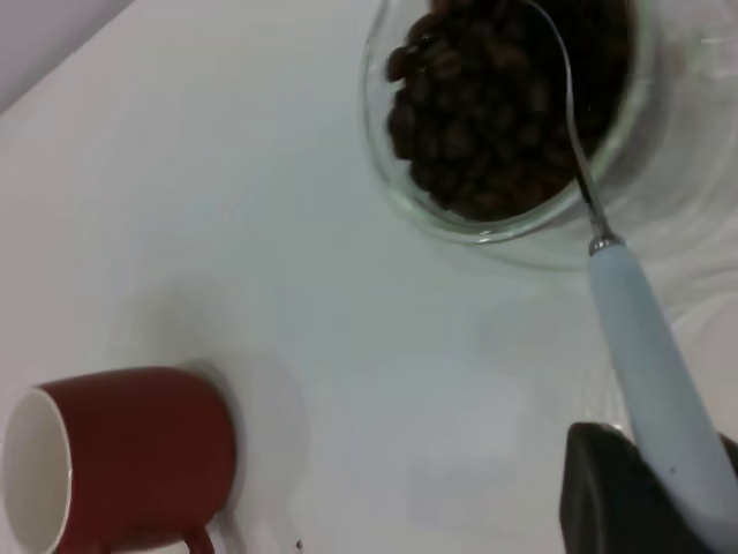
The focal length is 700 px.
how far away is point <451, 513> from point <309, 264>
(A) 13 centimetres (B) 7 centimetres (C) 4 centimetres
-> A
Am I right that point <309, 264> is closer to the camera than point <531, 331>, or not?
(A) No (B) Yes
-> A
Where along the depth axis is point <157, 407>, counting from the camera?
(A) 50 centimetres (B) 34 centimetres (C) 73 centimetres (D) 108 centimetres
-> B
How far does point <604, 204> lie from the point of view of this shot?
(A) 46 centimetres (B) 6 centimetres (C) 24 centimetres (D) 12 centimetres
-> C
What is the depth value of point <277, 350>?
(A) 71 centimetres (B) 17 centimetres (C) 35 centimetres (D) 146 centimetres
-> C
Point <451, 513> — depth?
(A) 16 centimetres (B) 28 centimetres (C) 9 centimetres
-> B
